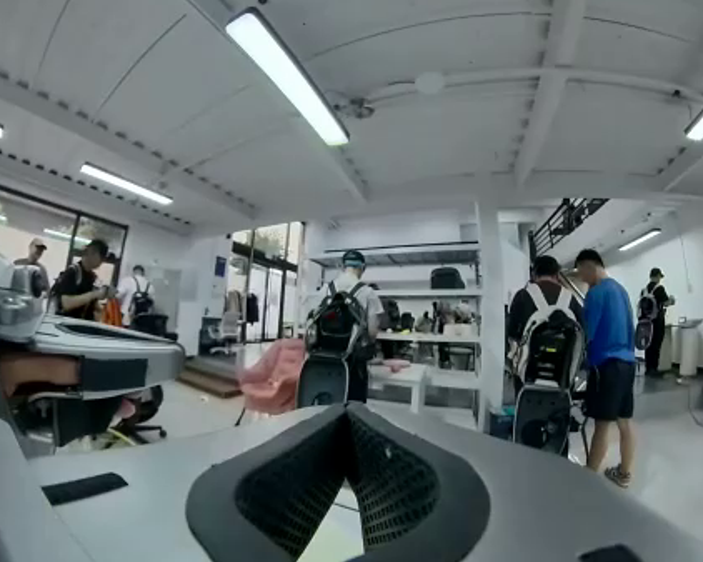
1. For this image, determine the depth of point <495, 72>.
Somewhere near 1364 mm.
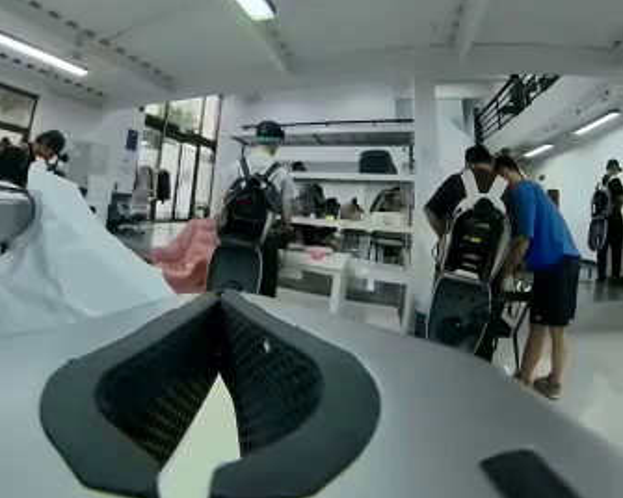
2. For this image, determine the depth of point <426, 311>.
Somewhere near 2723 mm.
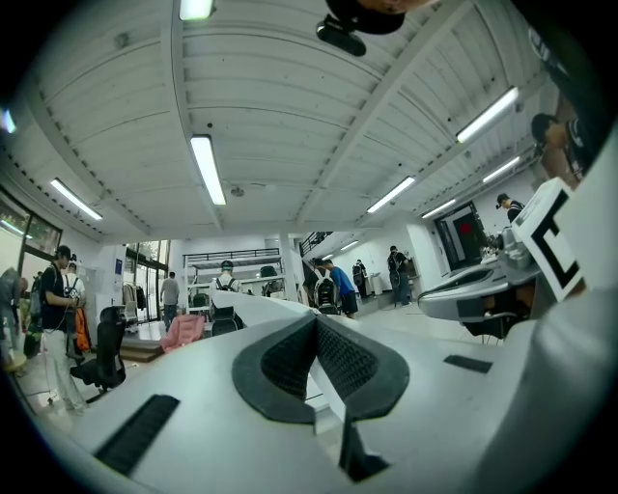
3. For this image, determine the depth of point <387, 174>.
Somewhere near 2475 mm.
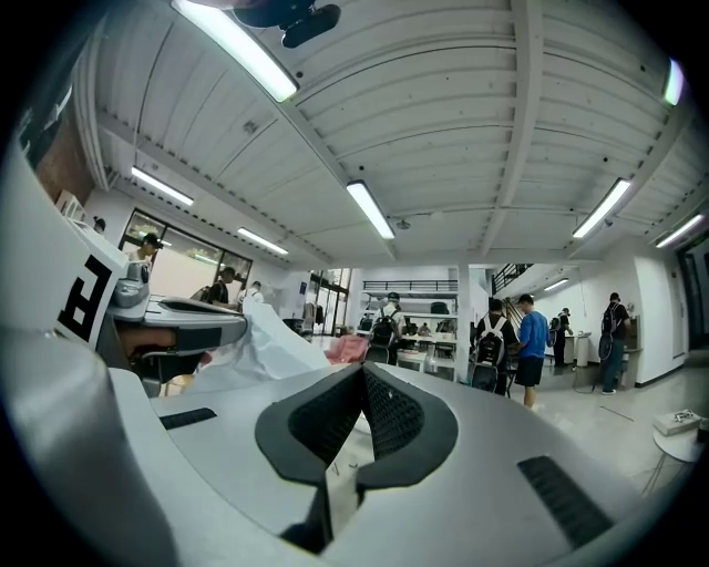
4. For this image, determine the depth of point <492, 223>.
Somewhere near 2089 mm.
